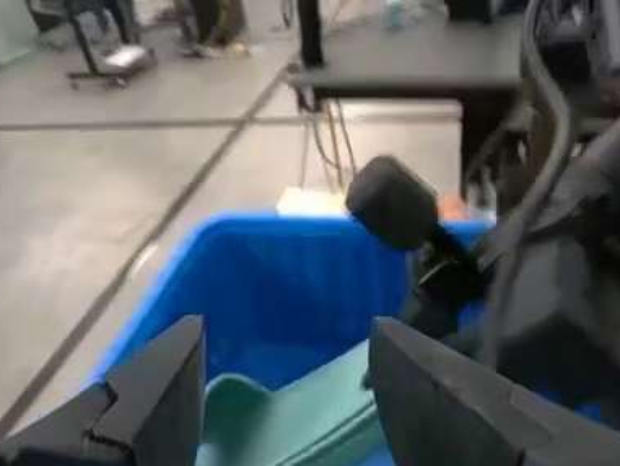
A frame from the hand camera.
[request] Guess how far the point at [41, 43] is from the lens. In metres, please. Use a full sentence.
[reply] In camera coordinates, the point at [41, 43] has a depth of 5.34 metres.
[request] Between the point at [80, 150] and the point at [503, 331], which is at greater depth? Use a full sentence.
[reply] Checking the point at [80, 150] against the point at [503, 331], the farther from the camera turns out to be the point at [80, 150].
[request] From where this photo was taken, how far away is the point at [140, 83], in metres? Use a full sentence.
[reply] The point at [140, 83] has a depth from the camera of 4.13 metres.
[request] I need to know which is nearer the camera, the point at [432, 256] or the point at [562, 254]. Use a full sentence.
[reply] In this photo, of the point at [432, 256] and the point at [562, 254], the one closer to the camera is the point at [562, 254].
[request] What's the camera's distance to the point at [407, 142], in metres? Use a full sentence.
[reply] Relative to the camera, the point at [407, 142] sits at a depth of 2.68 metres.
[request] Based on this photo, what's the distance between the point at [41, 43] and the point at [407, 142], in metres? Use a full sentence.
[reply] The point at [41, 43] and the point at [407, 142] are 4.56 metres apart.
